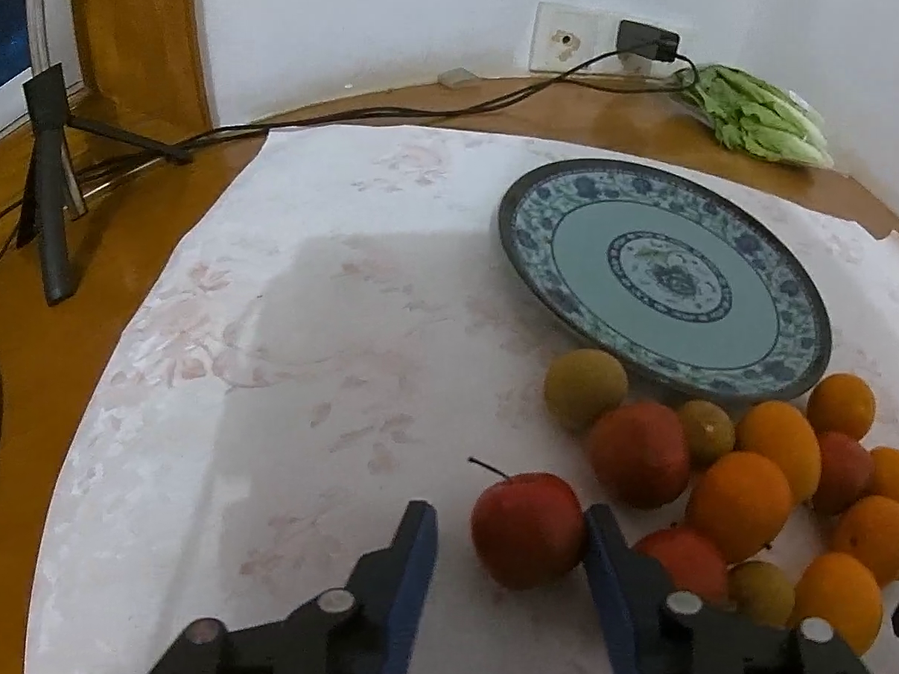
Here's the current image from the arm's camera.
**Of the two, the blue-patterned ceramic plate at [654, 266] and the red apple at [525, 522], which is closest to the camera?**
red apple

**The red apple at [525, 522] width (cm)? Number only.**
2.8

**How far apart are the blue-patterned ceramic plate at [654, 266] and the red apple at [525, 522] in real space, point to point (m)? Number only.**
0.156

